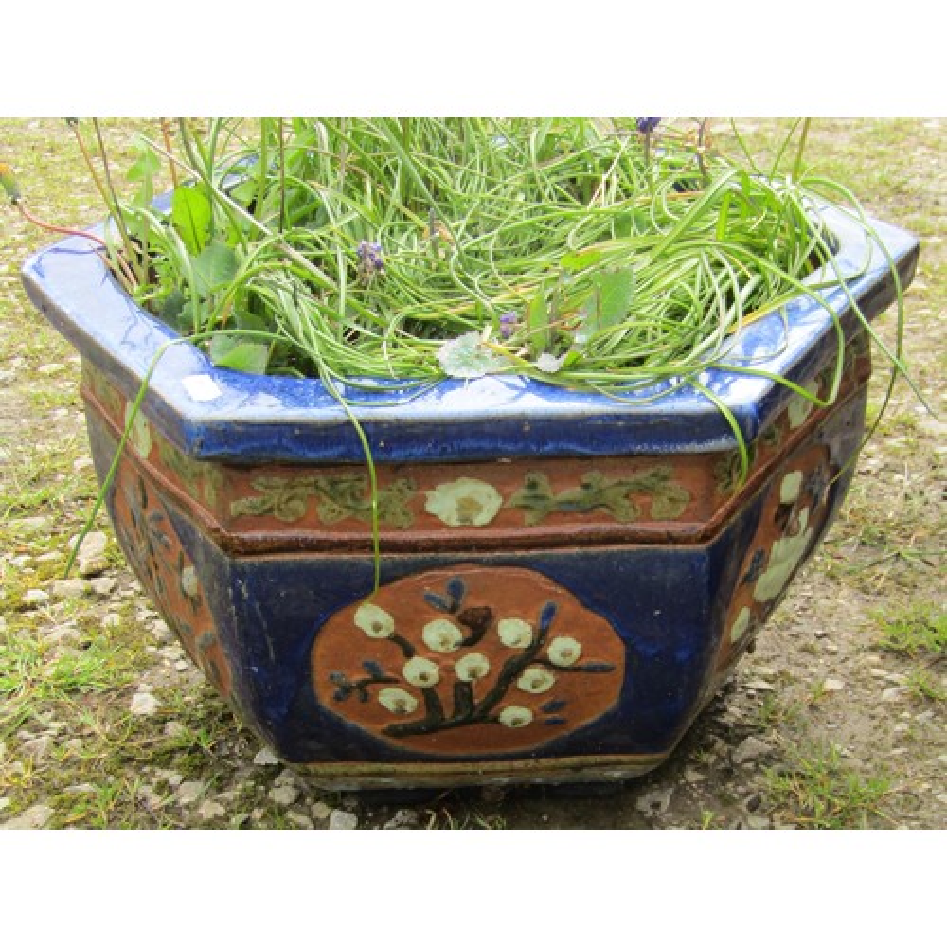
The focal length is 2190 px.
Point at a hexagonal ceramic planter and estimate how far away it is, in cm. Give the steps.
Position in the image: (480, 535)
Edge pixels: (116, 527), (821, 535)
Size in pixels = √((821 − 116)² + (535 − 527)²) = 705 px
Real size ≈ 38.3 cm
Distance = focal length × real size / size in pixels = 2190 × 38.3 / 705 = 119.0 cm
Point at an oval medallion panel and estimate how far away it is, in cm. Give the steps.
Position in the image: (468, 661)
Edge pixels: (313, 665), (624, 661)
Size in pixels = √((624 − 313)² + (665 − 661)²) = 311 px
Real size ≈ 17.1 cm
Distance = focal length × real size / size in pixels = 2190 × 17.1 / 311 = 120.4 cm
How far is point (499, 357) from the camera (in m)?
1.171
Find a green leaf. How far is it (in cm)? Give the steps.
Position in the image: (192, 216)
Edge pixels: (188, 188), (196, 254)
Size in pixels = √((196 − 188)² + (254 − 188)²) = 66 px
Real size ≈ 3.9 cm
Distance = focal length × real size / size in pixels = 2190 × 3.9 / 66 = 129.4 cm
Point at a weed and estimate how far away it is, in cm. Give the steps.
Position in the image: (824, 792)
Edge pixels: (766, 785), (883, 798)
Size in pixels = √((883 − 766)² + (798 − 785)²) = 118 px
Real size ≈ 7.6 cm
Distance = focal length × real size / size in pixels = 2190 × 7.6 / 118 = 141.1 cm
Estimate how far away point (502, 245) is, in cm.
137.4
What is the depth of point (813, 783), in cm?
141.2
